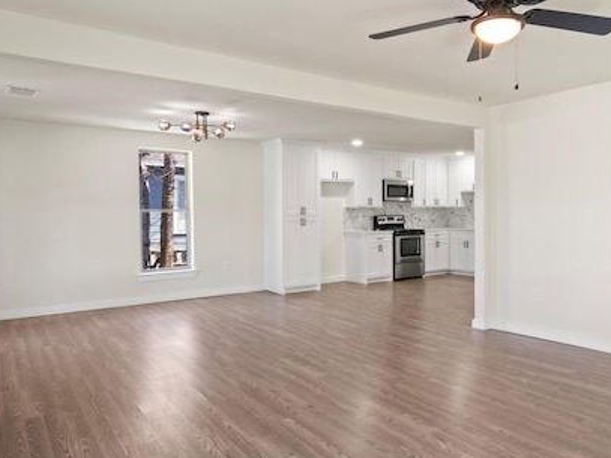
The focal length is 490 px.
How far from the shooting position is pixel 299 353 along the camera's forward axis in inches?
182

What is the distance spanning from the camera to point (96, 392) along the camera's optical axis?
3.84m

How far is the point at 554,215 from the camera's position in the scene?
472cm

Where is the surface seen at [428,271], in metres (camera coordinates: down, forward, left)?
(0.84, 9.66, -2.50)

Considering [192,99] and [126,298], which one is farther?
[126,298]

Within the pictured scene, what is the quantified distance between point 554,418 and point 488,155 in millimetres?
3136

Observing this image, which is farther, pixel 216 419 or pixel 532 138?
pixel 532 138

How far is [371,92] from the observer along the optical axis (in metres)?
4.41

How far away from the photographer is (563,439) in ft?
8.81

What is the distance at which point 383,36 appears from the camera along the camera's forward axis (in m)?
2.48

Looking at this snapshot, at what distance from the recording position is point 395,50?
342 centimetres

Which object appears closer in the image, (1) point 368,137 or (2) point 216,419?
(2) point 216,419

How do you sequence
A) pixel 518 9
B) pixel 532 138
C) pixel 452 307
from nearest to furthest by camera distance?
1. pixel 518 9
2. pixel 532 138
3. pixel 452 307

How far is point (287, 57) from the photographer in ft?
12.0

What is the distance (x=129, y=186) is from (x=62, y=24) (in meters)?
4.25

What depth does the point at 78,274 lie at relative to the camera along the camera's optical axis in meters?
6.94

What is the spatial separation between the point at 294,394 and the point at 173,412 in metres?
0.82

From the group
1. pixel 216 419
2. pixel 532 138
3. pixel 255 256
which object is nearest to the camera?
pixel 216 419

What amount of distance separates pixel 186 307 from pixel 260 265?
1.65 metres

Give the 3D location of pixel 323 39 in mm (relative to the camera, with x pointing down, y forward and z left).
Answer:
(-1267, 3271, -131)

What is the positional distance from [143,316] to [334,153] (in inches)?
165

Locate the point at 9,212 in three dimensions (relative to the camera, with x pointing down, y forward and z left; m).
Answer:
(-0.21, 6.50, 3.57)

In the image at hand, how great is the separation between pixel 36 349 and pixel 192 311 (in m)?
1.97
